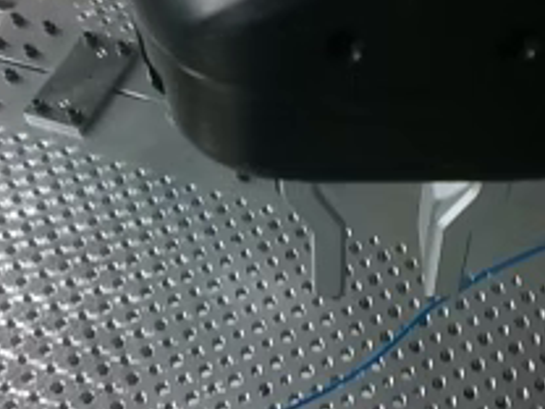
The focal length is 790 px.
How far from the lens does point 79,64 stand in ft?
2.159

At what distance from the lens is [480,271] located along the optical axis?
0.523 meters

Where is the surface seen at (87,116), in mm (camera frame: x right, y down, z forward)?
(-140, -66, 622)

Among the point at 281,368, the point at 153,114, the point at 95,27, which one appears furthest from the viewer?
the point at 95,27

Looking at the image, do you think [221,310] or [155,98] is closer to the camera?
[221,310]

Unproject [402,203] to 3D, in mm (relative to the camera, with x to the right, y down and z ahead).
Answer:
(93, -1, 567)

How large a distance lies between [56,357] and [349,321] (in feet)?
0.612

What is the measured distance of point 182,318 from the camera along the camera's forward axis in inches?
20.51

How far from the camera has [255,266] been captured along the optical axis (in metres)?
0.540

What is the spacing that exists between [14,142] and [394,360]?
0.329 meters

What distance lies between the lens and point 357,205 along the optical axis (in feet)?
1.861

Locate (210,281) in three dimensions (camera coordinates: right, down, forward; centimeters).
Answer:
(-4.1, 5.2, 53.4)

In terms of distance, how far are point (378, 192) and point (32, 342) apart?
0.837ft

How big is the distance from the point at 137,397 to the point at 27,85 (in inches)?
11.35

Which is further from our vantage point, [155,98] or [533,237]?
[155,98]

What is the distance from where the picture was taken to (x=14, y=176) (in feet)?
1.955

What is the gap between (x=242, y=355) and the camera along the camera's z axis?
50.2 cm

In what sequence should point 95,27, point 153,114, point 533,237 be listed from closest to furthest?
1. point 533,237
2. point 153,114
3. point 95,27

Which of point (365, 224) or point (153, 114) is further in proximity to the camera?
point (153, 114)

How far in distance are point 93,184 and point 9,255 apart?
3.04 inches

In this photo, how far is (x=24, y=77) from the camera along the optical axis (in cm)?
65.6

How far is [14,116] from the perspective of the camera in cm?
63.2

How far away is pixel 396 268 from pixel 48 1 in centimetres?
39.3
